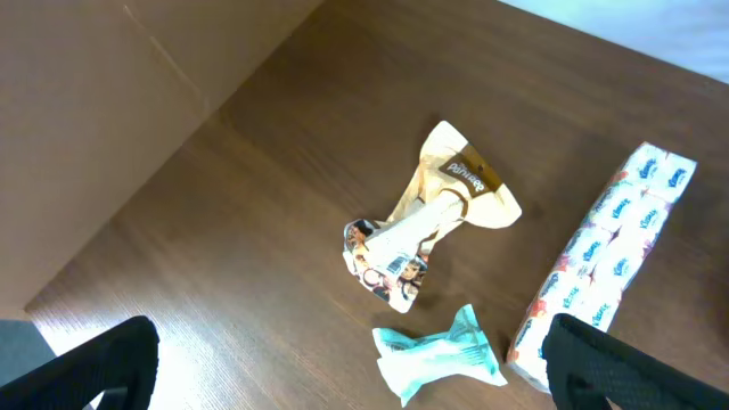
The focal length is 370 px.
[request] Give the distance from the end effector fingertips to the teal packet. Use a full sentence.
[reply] The gap between the jaw tips and the teal packet is about 30.4 cm.
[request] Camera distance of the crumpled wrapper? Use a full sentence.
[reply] In this image, the depth of the crumpled wrapper is roughly 43.3 cm.
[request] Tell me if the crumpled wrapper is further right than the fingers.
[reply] Yes.
